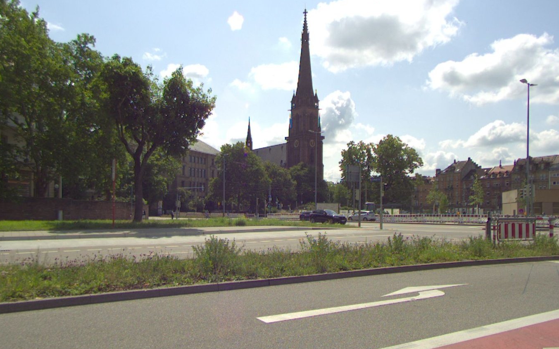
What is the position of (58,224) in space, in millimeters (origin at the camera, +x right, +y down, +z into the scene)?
(-11113, 2416, 19503)

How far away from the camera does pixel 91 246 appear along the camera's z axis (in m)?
13.1

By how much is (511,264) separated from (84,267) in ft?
31.8

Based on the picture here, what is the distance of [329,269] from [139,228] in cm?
1394

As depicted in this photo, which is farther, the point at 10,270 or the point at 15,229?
the point at 15,229

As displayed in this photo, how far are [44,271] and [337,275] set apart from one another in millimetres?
5273

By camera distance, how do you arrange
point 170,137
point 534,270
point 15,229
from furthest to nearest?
1. point 170,137
2. point 15,229
3. point 534,270

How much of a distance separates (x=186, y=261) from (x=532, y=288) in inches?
245

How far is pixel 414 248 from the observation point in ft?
35.2

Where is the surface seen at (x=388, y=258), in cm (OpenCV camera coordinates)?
(249, 185, 950)

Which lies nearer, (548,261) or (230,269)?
(230,269)

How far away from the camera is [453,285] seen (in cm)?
739

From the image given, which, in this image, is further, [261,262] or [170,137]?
[170,137]

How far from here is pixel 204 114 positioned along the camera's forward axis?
2608 cm

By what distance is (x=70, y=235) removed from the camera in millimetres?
17028

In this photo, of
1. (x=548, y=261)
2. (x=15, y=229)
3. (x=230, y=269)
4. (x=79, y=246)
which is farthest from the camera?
(x=15, y=229)

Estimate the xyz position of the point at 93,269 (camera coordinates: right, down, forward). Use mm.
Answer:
(-3129, 1529, 6501)

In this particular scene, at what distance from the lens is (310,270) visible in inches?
310

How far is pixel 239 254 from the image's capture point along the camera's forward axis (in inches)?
305

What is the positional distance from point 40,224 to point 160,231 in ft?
19.5

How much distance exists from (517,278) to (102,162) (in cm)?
4243

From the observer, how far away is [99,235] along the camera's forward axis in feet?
56.9

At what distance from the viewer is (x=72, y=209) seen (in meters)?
41.2
